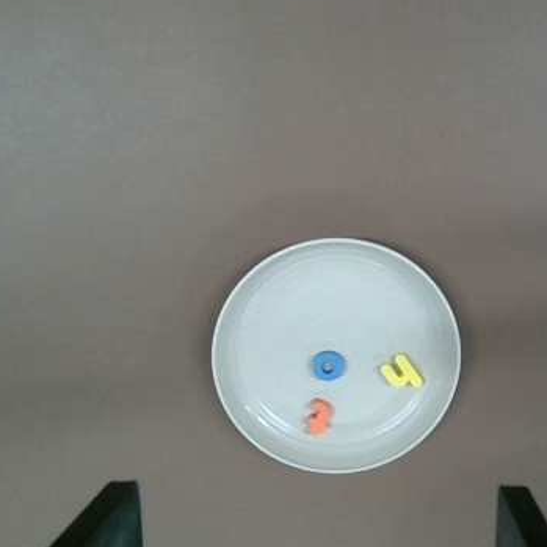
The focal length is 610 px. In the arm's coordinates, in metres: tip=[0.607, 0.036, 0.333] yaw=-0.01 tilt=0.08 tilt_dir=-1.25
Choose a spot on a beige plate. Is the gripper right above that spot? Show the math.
Beige plate: at (275, 325)
Going straight down, the gripper lands at: (335, 275)
Gap right in the image ≈ -0.051 m
Gap up in the image ≈ -0.041 m
Image right, in the arm's axes = (cos(yaw), sin(yaw)) = (cos(-0.01), sin(-0.01)) = (1.000, -0.010)
Image up, in the arm's axes = (-sin(yaw), cos(yaw)) = (0.010, 1.000)
Move = gap right × image right + gap up × image up = -0.051 × (1.000, -0.010) + (-0.041) × (0.010, 1.000) = (-0.051, -0.040) m
Goal = tip + move = (0.607, 0.036) + (-0.051, -0.040) = (0.556, -0.004) m
Length of the move = √((-0.051)² + (-0.040)²) = 0.065 m
Lined up (within 0.02 m)? 0.065 ≥ 0.02, so no
